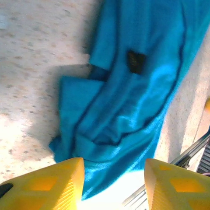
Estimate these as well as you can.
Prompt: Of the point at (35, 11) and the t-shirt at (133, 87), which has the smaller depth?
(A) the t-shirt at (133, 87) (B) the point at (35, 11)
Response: B

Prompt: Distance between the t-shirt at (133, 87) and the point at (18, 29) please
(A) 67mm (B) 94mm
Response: B

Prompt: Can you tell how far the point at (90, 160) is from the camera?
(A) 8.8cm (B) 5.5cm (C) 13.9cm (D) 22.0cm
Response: C

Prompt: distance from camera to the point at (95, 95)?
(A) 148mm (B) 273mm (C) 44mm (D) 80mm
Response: A

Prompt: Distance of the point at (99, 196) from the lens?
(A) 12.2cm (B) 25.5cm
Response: B

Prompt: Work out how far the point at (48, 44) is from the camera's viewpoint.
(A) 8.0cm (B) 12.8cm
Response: B

